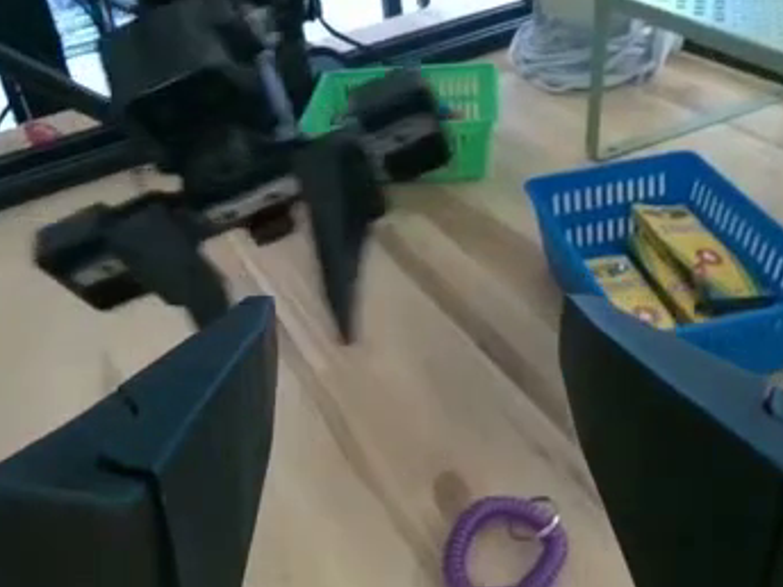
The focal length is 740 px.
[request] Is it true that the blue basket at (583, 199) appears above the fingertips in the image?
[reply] yes
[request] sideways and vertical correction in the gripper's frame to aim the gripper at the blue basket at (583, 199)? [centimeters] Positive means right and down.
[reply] 12.9, 11.2
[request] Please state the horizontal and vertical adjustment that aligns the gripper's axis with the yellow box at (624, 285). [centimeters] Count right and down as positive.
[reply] 13.8, 14.1
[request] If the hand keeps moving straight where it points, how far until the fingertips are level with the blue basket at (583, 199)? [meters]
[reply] 0.343
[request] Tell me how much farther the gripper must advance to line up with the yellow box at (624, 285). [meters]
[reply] 0.280
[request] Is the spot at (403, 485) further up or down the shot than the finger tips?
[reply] down
